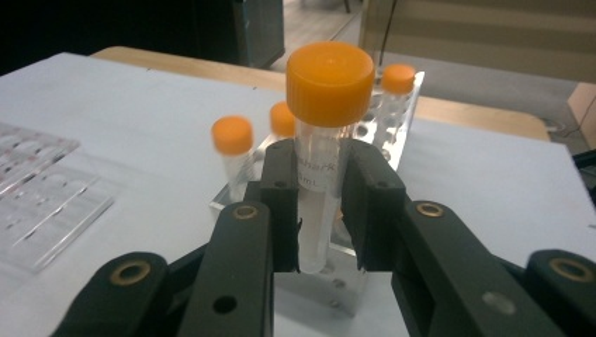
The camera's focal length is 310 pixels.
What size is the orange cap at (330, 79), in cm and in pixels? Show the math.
Real size ≈ 1.9 cm
Opposite edges: (330, 41), (330, 127)
Apparent size = 127 − 41 = 86 px
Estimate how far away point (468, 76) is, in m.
2.079
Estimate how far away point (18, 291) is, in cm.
22.5
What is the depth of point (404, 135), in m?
0.244
